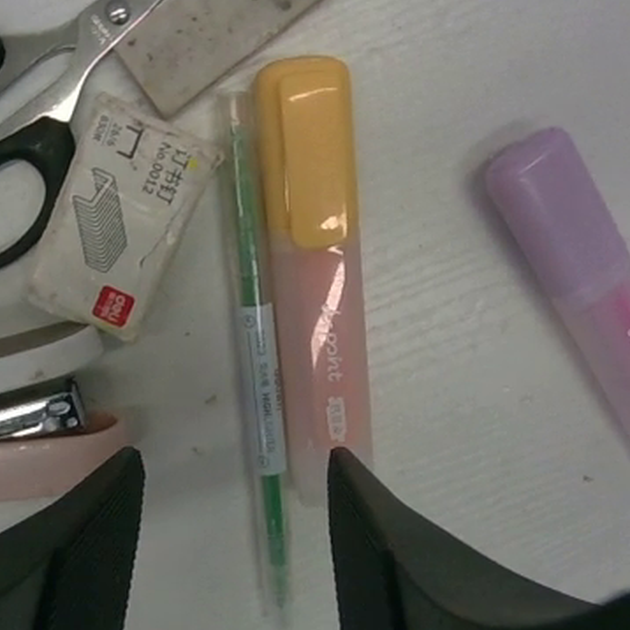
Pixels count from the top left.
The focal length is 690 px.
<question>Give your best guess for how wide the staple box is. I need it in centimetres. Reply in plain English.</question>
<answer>The staple box is approximately 2.9 centimetres in width.</answer>
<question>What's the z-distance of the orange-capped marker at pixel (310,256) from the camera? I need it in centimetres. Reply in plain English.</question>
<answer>The camera depth at the orange-capped marker at pixel (310,256) is 17.4 centimetres.</answer>
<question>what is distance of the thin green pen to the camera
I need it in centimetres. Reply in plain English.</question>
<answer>Looking through the camera, the thin green pen is about 18.8 centimetres away.</answer>
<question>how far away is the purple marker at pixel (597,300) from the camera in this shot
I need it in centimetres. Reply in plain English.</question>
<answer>From the lens, the purple marker at pixel (597,300) is about 18.8 centimetres away.</answer>
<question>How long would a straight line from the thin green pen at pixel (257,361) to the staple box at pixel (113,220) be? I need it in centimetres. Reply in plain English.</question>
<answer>The straight-line distance between the thin green pen and the staple box is 5.4 centimetres.</answer>
